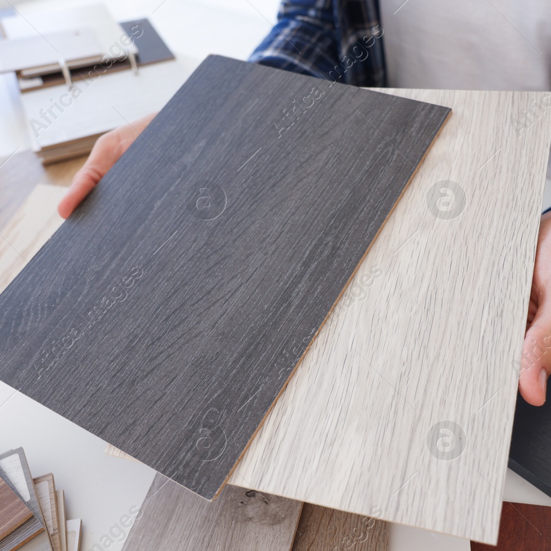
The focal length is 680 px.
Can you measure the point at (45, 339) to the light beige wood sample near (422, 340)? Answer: About 24 centimeters.
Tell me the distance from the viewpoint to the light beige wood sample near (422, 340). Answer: About 42 centimeters.
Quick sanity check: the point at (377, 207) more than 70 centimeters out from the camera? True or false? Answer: False.
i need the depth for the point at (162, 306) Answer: About 45 centimeters.
